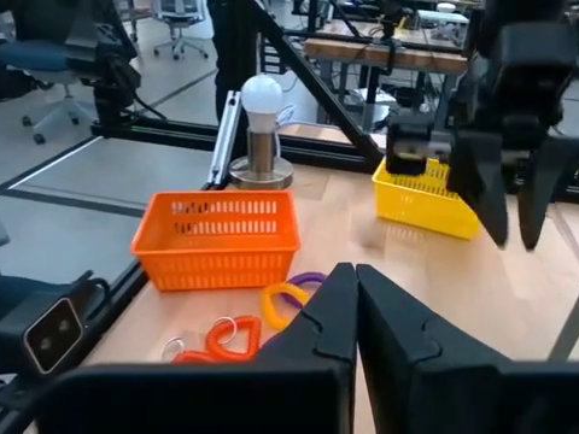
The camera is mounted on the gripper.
Prompt: Tell me how far into the scene pixel (334, 172) sits, measured from the camera. Spell it out.
Response: sixty-three centimetres

Prompt: Pixel (288, 146) is how far from the camera? Spell it out.
Response: sixty-eight centimetres

Prompt: Please tell me the depth of pixel (395, 400) as seen from the camera. Spell it out.
Response: seven centimetres

Prompt: What depth does the camera see pixel (492, 288) at? Spell it out.
Response: forty centimetres

Prompt: How far away from the viewer does pixel (19, 271) sit? Spell it out.
Response: one hundred sixty-four centimetres

Prompt: Give the depth of pixel (386, 345) relative to the camera. Spell it out.
Response: seven centimetres

